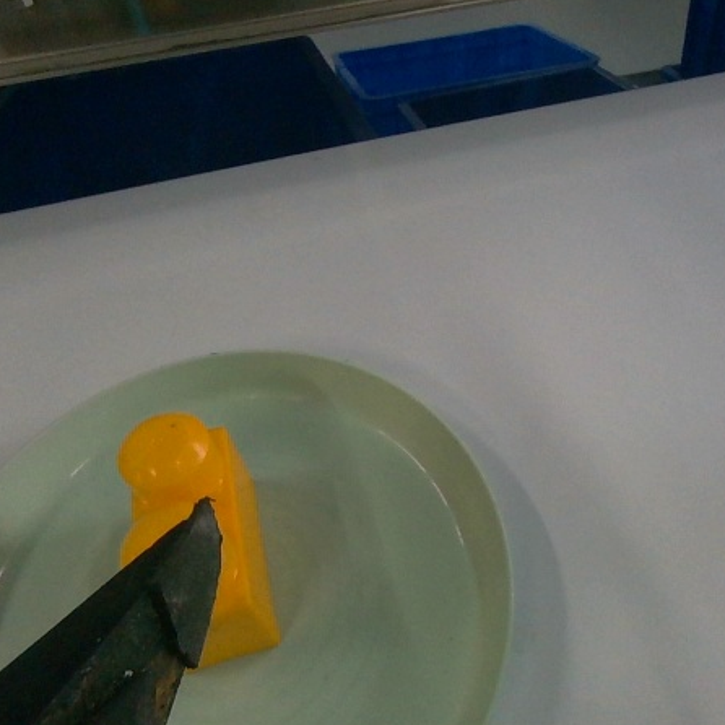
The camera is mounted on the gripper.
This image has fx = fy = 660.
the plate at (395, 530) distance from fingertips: 5 inches
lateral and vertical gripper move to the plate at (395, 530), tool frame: left: 1 inch / down: 3 inches
